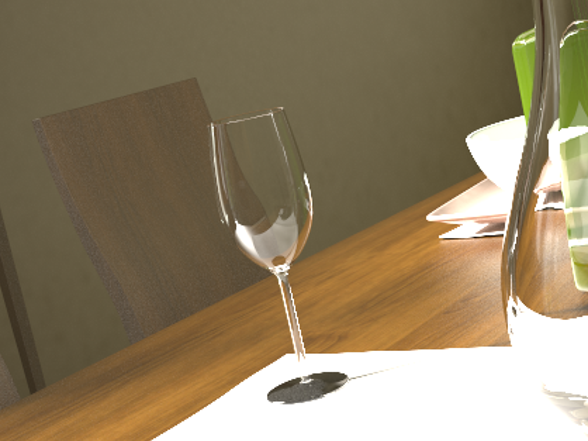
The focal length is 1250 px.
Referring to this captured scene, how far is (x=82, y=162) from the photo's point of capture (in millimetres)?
1867

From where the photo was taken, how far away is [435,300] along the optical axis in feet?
4.07

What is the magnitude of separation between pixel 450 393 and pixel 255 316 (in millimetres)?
436

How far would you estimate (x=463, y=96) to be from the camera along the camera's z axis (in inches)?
243

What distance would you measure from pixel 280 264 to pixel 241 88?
12.8 feet

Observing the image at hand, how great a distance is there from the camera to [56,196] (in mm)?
4131

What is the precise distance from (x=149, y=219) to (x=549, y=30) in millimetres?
1268

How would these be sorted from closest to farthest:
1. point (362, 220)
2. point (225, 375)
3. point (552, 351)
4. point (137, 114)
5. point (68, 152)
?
point (552, 351) < point (225, 375) < point (68, 152) < point (137, 114) < point (362, 220)

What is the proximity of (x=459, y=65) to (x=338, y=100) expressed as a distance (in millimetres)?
1061

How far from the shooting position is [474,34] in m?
6.30

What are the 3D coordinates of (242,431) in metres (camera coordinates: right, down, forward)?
(-0.04, 0.16, 0.97)

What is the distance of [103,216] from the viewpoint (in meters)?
1.86

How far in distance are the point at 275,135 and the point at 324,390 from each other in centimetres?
21

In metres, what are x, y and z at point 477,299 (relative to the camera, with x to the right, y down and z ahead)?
(0.18, 0.08, 1.21)

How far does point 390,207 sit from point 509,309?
16.0ft

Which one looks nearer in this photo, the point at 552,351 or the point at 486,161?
the point at 552,351

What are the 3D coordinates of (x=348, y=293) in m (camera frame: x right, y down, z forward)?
(0.06, 0.08, 1.35)

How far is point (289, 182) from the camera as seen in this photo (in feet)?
3.24

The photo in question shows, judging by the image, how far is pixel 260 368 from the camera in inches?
45.3

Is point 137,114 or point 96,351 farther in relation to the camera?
point 96,351

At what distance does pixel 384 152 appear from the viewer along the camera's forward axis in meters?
5.59

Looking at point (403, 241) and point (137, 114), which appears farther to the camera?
point (137, 114)

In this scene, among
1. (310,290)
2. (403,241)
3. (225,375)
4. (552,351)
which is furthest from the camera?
(403,241)
